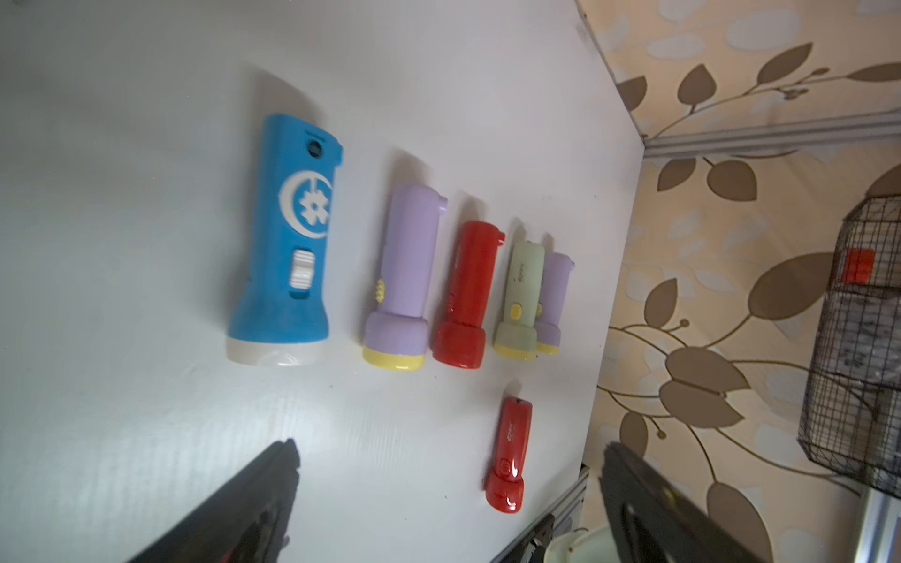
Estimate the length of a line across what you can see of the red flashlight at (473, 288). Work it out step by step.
True size ≈ 11.9 cm
Edge pixels: (454, 366), (489, 224)
Size in pixels = √((489 - 454)² + (366 - 224)²) = 146 px
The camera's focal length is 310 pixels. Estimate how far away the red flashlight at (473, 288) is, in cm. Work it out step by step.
Distance = focal length · true size / size in pixels = 310 · 11.9 / 146 = 25.3 cm
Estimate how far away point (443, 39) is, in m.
0.25
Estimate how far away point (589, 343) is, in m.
0.61
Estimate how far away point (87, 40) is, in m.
0.12
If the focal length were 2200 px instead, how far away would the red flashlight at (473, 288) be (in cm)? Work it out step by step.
Distance = focal length · true size / size in pixels = 2200 · 11.9 / 146 = 179.3 cm
